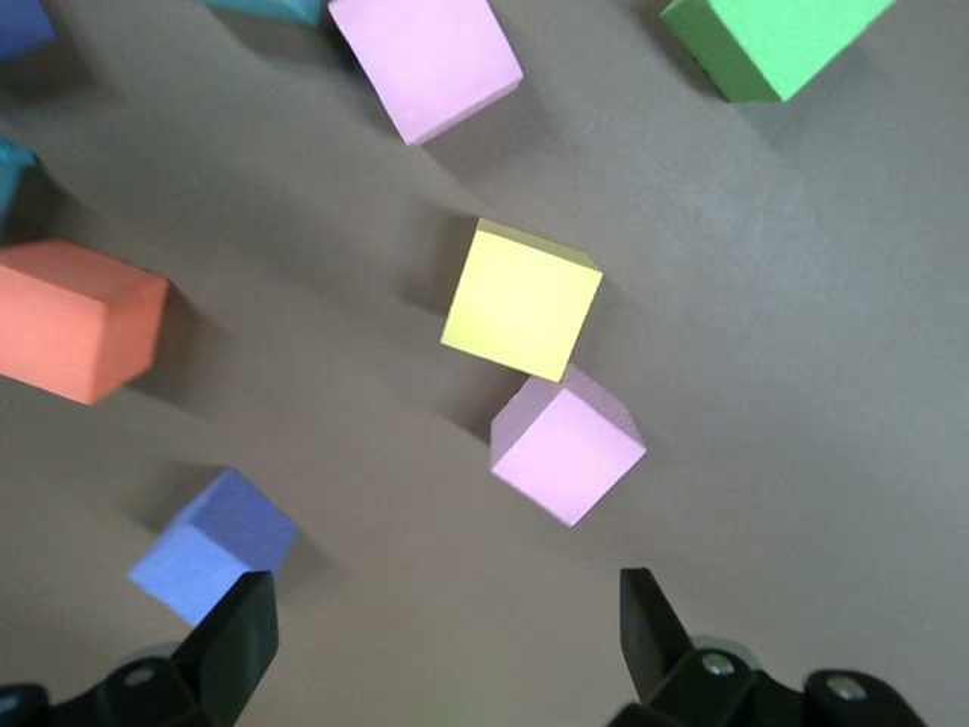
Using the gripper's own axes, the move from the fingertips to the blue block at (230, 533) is 14 centimeters left, 6 centimeters down and 18 centimeters forward.
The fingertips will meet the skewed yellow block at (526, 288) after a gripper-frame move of 3 centimeters right, 8 centimeters up and 13 centimeters forward.
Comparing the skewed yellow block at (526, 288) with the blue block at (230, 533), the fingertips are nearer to the skewed yellow block.
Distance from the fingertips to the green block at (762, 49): 25 centimeters.
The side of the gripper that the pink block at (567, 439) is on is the right.
